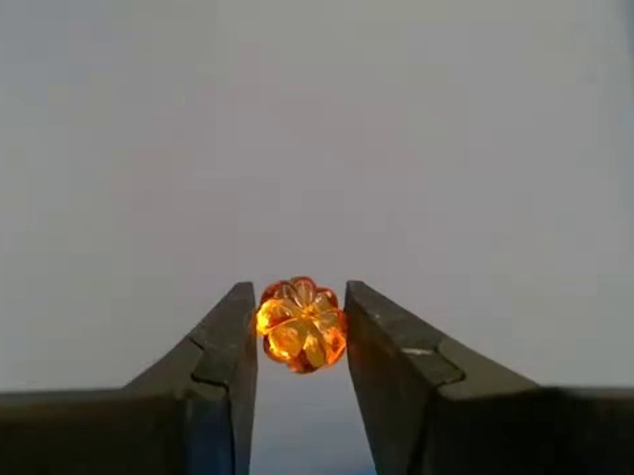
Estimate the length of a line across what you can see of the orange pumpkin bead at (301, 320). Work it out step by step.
Physical size ≈ 2.1 cm
Edges: (301, 277), (301, 372)
Size in pixels = 372 - 277 = 95 px
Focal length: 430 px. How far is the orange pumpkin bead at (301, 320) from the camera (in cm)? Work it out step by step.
Distance = focal length × physical size / size in pixels = 430 × 2.1 / 95 = 9.5 cm
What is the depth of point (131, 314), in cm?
20.1
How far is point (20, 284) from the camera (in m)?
0.198
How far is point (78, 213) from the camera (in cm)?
20.8
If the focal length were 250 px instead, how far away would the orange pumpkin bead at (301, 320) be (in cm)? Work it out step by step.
Distance = focal length × physical size / size in pixels = 250 × 2.1 / 95 = 5.5 cm
